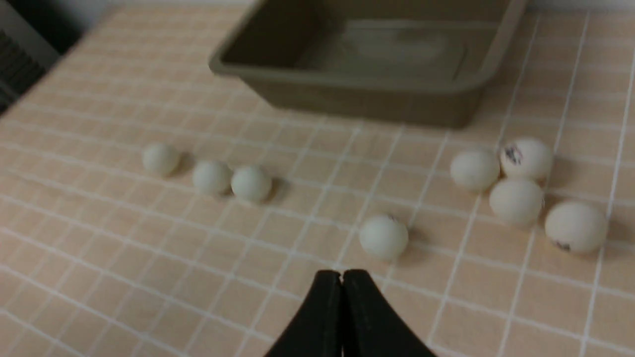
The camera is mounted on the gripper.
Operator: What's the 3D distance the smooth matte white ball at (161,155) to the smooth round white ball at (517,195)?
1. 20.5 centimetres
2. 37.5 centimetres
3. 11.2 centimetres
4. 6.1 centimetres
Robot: 2
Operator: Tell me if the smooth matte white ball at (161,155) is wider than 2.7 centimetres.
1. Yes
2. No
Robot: 1
